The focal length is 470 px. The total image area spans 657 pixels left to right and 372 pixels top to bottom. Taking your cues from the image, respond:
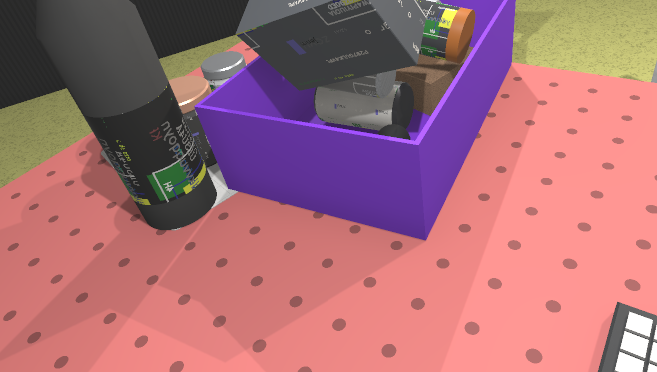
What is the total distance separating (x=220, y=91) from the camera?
54.4cm

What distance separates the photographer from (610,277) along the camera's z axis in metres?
0.406

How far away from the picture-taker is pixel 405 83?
588 millimetres

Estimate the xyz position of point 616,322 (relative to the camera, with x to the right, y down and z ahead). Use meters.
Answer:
(0.224, 0.106, 0.360)

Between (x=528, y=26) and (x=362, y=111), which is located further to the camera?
(x=528, y=26)

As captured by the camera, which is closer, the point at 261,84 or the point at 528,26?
the point at 261,84

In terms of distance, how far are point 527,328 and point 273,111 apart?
0.408m

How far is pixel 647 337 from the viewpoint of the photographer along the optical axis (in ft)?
1.134

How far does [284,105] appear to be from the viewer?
0.655 m

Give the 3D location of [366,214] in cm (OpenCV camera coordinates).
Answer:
(4.1, 2.9, 49.5)

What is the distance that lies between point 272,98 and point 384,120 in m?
0.155

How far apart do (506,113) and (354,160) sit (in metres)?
0.277

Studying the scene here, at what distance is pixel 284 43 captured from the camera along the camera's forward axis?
20.13 inches

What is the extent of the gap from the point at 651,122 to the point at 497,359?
377 mm

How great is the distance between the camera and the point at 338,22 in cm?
45.8

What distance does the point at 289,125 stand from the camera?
1.525 feet
